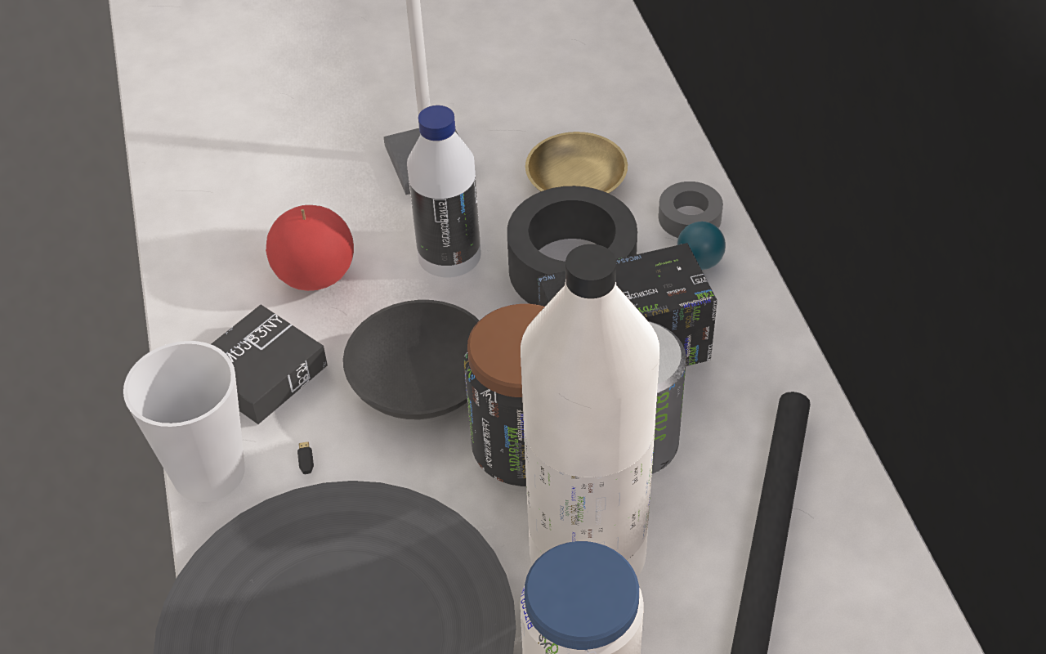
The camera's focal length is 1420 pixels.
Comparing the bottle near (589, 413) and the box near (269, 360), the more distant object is the box.
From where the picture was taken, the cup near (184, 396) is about 44 inches away.
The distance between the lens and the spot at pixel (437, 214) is 48 inches.
